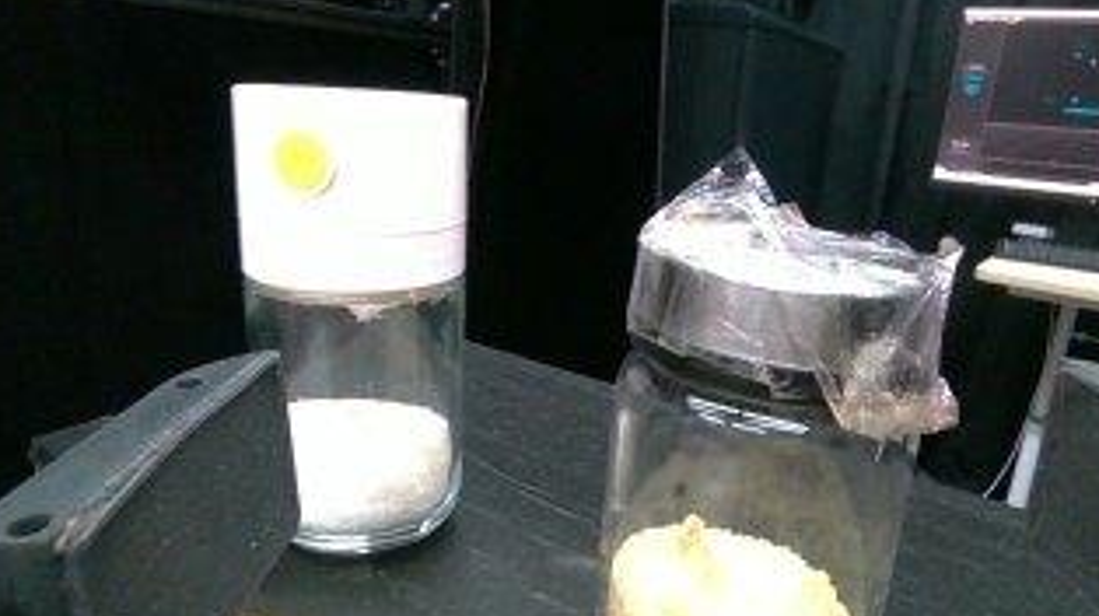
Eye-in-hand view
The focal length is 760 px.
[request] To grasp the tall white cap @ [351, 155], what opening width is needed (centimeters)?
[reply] 5.5 cm.
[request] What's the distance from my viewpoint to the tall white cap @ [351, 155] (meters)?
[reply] 0.177 m.
